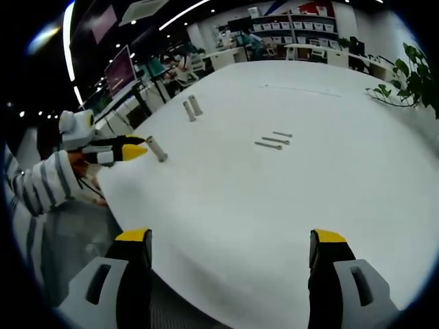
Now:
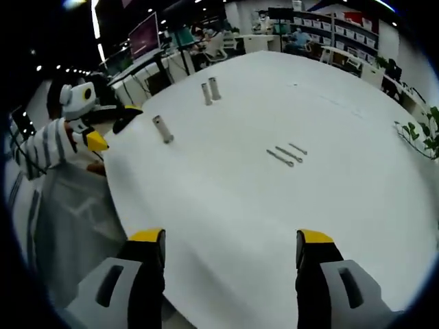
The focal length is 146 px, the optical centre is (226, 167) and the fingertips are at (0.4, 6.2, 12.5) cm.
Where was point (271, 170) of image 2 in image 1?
[263, 157]
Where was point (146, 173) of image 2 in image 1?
[147, 190]
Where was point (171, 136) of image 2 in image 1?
[165, 154]
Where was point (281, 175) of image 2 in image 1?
[272, 161]
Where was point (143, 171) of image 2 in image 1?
[143, 189]
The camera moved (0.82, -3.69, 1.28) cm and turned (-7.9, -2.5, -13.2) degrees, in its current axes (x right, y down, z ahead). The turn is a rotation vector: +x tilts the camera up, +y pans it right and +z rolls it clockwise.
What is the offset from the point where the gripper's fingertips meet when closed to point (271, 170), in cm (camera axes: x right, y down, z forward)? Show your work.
In image 1: (263, 157)
Lens distortion: small
Corrected for the turn = (263, 157) rotated by (7.9, 2.5, 13.2) degrees = (274, 146)
Parallax in y = 146 - 170 = -24 px
Pixels from centre = 146 - 167 = -21 px
Depth = (focal length × move down - pixels from centre × move ahead) / parallax = (146 × (-3.69) - (-21) × 1.28) / (-24) = (-538.74 - (-26.88)) / (-24) = -511.86 / (-24) = 21.3 cm
Right of the camera ≈ 6.9 cm
Down from the camera ≈ 0.3 cm
Offset = (right, down, depth) - fingertips = (6.9, 0.3, 21.3) - (0.4, 6.2, 12.5) = (6.5, -5.9, 8.8) cm
Is that point where the fingertips would close? no
